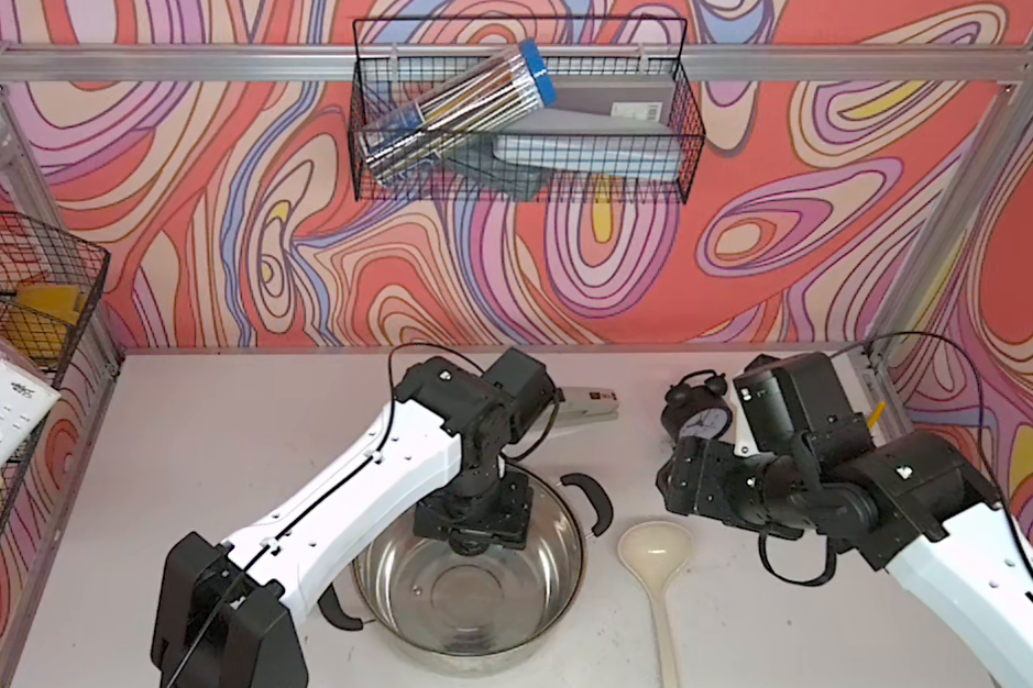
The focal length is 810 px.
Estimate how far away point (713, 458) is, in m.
0.667
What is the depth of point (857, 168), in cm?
104.3
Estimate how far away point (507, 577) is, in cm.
98.6
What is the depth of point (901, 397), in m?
1.227
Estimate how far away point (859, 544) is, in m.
0.514
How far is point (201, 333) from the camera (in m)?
1.242
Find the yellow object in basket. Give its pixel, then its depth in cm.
(40, 320), 79.0 cm
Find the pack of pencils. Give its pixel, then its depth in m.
(518, 84), 0.790 m
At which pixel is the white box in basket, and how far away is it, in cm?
(613, 125), 90.0 cm
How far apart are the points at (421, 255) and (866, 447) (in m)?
0.722
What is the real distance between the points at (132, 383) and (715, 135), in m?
0.898
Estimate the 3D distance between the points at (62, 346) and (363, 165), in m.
0.356
